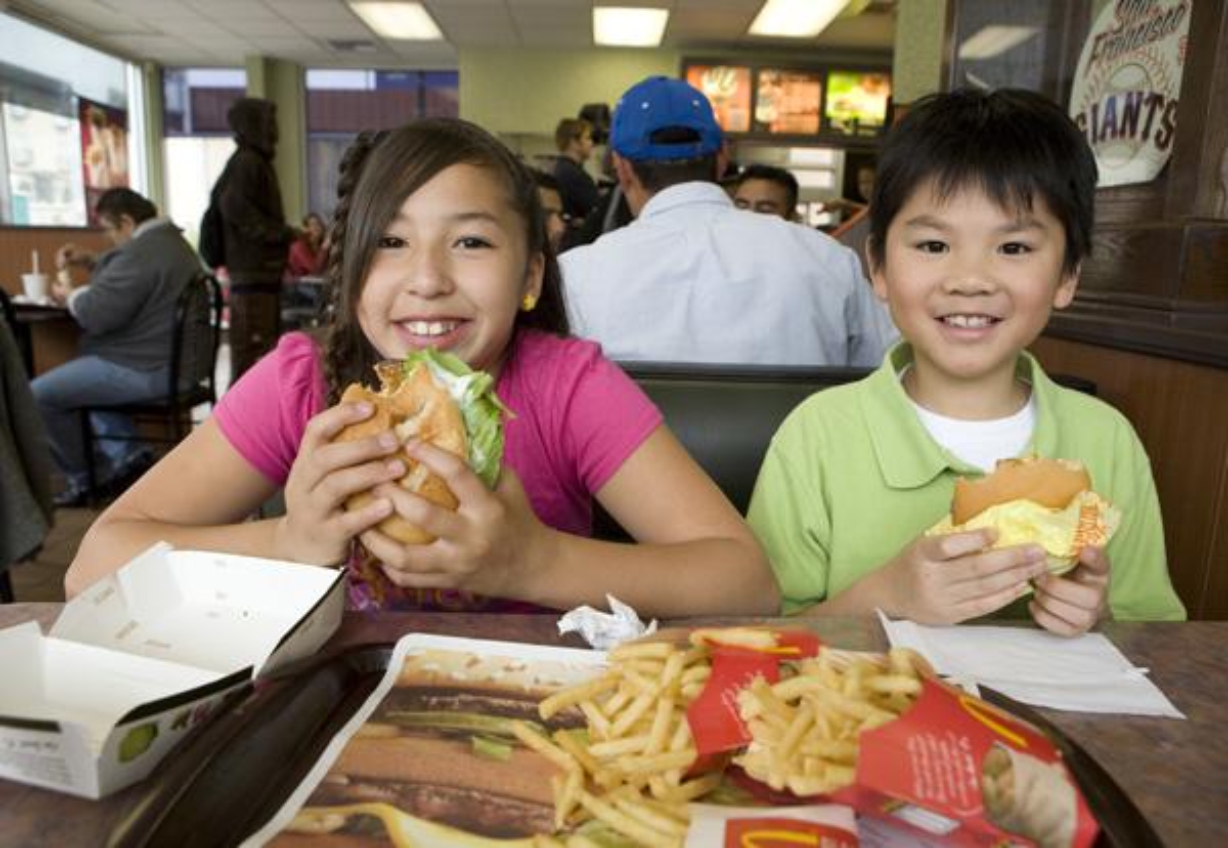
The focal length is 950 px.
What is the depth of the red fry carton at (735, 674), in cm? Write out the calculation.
Endpoints: (707, 629), (707, 768)
Physical span: about 9.3 cm
Apparent span = 768 - 629 = 139 px
Distance = focal length * physical span / apparent span = 950 * 9.3 / 139 = 63.6 cm
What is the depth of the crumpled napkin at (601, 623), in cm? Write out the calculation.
Endpoints: (557, 623), (657, 627)
Physical span: about 8.7 cm
Apparent span = sqrt((657 - 557)^2 + (627 - 623)^2) = 100 px
Distance = focal length * physical span / apparent span = 950 * 8.7 / 100 = 82.7 cm
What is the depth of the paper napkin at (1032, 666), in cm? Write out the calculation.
Endpoints: (880, 614), (1183, 716)
Physical span: about 28.2 cm
Apparent span = sqrt((1183 - 880)^2 + (716 - 614)^2) = 320 px
Distance = focal length * physical span / apparent span = 950 * 28.2 / 320 = 83.7 cm
